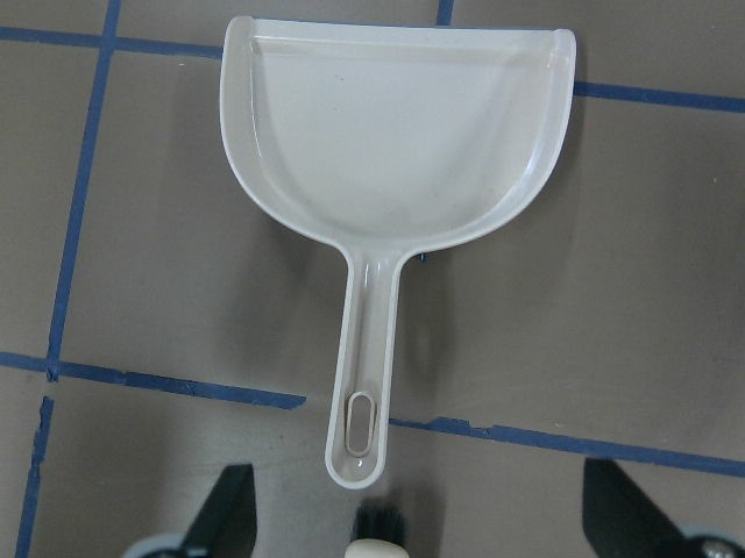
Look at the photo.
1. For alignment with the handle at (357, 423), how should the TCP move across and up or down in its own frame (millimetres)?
Left by 21 millimeters, then down by 34 millimeters.
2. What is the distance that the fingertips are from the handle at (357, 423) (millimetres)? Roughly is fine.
About 133 millimeters.
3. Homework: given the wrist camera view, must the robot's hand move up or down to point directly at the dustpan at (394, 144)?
Up.
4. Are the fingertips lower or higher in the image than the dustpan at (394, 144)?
Lower.
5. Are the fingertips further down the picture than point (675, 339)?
Yes.
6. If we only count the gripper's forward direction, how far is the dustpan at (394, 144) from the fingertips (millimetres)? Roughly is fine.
About 234 millimeters.
